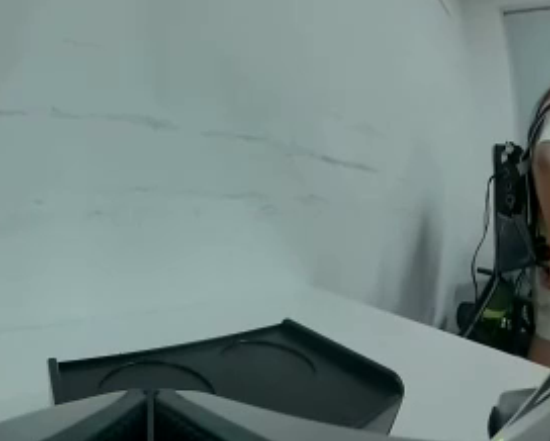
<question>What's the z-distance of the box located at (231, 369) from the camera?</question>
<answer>Its depth is about 22.8 centimetres.</answer>
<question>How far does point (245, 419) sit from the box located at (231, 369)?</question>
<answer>My estimate is 16.0 centimetres.</answer>
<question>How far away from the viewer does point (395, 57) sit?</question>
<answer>Around 107.1 centimetres.</answer>
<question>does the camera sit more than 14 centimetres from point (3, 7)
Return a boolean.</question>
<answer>true</answer>
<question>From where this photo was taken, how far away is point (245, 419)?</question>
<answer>Somewhere near 8.2 centimetres.</answer>
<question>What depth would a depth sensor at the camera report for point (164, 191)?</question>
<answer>The camera is 45.9 centimetres from point (164, 191).</answer>
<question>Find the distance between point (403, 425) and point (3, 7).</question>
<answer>Straight line: 68.4 centimetres.</answer>
